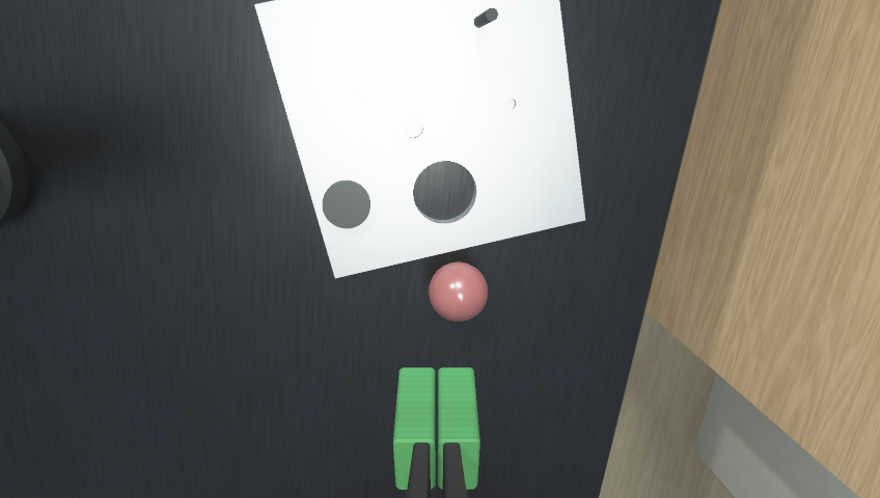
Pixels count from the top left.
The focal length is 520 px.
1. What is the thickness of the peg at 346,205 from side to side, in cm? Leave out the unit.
3.2
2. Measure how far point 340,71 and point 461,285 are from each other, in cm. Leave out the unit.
16.1
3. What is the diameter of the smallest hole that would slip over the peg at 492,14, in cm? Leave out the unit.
0.7
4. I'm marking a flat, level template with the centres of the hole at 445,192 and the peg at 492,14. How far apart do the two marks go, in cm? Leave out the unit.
11.3
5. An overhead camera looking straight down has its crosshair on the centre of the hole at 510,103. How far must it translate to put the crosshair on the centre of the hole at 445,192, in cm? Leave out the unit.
7.5
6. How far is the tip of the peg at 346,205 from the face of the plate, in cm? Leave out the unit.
0.7
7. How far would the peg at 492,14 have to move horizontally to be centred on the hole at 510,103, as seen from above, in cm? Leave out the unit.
5.6
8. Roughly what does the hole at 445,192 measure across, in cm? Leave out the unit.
4.5
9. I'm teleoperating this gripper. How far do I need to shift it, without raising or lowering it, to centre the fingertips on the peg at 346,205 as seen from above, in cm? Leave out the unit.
3.7
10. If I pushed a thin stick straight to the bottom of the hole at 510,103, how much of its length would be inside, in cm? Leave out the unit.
0.5
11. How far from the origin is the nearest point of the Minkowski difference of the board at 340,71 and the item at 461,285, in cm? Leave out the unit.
0.8
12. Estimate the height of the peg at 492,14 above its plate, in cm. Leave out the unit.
4.1
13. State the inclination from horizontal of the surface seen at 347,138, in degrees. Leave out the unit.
0
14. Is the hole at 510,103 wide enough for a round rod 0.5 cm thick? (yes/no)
Yes
